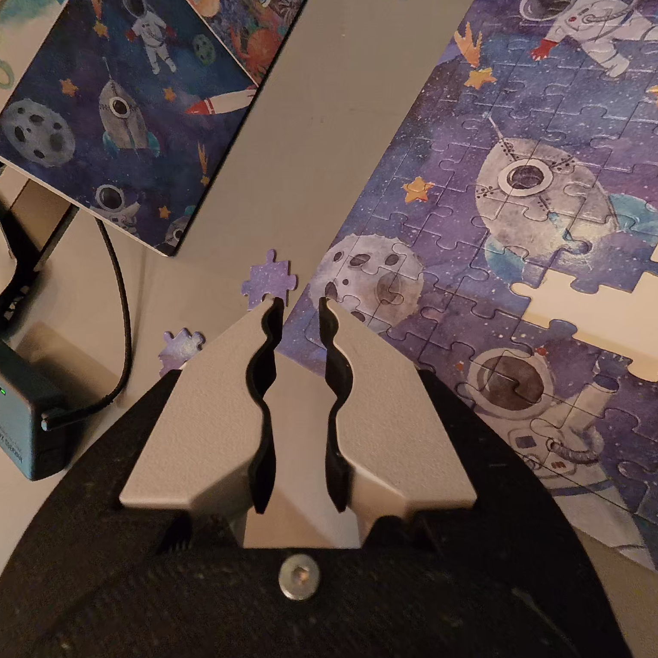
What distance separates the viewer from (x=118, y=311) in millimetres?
252

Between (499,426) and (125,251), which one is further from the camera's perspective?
(125,251)

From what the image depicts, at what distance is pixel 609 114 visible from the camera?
18.0 centimetres

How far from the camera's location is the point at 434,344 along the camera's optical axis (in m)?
0.17

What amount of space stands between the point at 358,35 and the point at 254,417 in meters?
0.29

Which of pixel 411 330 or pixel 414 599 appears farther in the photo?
pixel 411 330

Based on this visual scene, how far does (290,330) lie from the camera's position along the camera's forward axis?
0.656ft

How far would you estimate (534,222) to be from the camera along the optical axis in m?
0.17

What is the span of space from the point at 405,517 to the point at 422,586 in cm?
1.5

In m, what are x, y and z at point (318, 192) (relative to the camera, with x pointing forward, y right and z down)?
(0.224, -0.008, -0.086)

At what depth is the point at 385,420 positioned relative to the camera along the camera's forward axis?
0.265 ft

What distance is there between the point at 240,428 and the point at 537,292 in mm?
150

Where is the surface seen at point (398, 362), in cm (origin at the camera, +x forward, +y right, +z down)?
(10.1, 1.9, 1.0)

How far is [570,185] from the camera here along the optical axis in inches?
6.90

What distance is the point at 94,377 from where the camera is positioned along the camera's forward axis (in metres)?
0.24

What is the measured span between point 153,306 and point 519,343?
0.23 metres

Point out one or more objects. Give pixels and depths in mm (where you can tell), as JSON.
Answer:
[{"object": "dark charger block", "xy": [5, 419], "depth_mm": 210}, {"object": "puzzle box", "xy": [125, 75], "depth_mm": 207}, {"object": "space-themed jigsaw puzzle", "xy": [541, 240], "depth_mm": 171}, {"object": "black cable", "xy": [121, 286]}]

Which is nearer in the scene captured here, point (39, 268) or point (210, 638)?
point (210, 638)
